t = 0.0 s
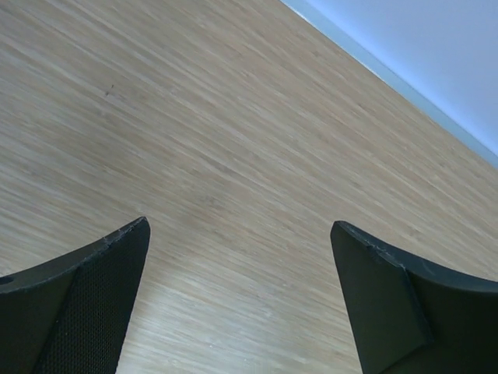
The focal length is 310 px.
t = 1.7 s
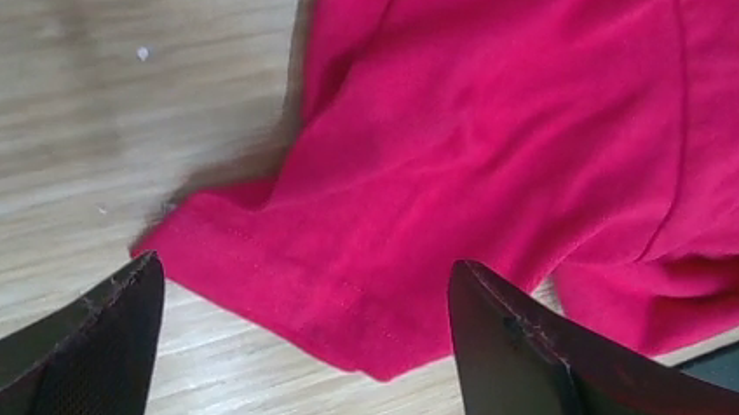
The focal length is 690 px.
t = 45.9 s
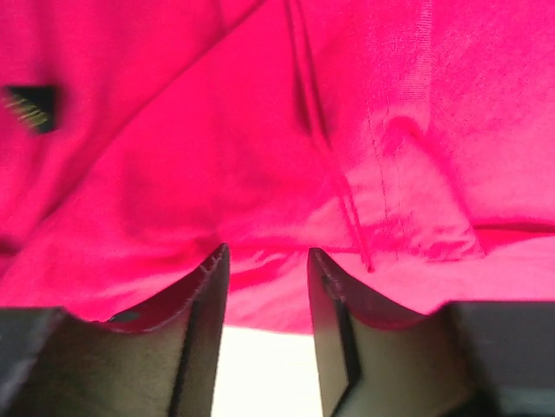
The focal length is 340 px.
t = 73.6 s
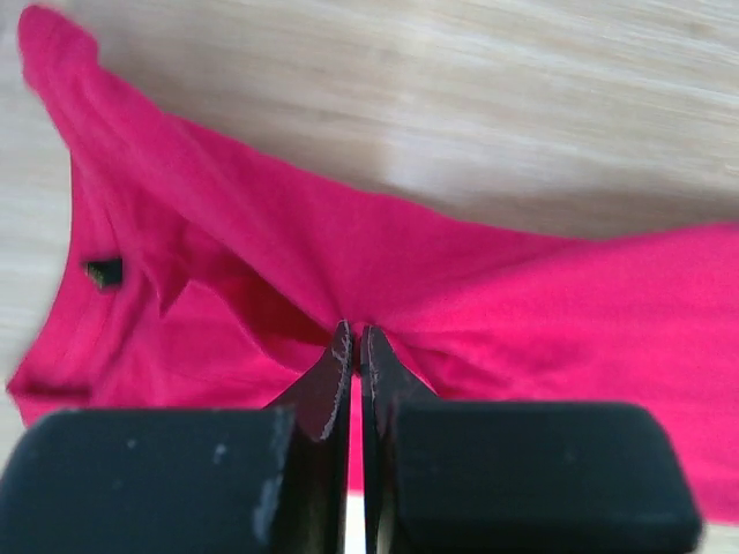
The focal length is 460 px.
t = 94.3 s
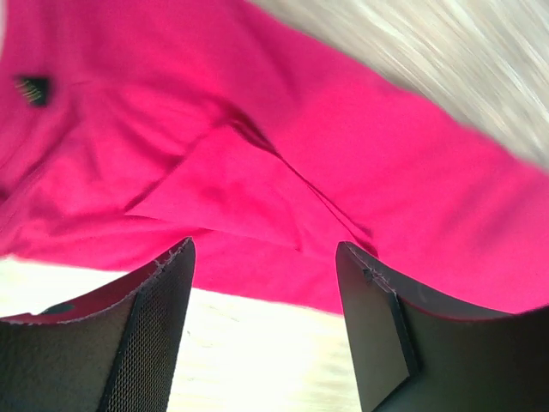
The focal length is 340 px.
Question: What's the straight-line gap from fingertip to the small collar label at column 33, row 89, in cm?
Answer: 14.3

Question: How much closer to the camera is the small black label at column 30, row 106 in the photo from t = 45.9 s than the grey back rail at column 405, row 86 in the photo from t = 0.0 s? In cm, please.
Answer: 30.3

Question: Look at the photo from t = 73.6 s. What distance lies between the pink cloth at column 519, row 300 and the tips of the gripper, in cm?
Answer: 9.4

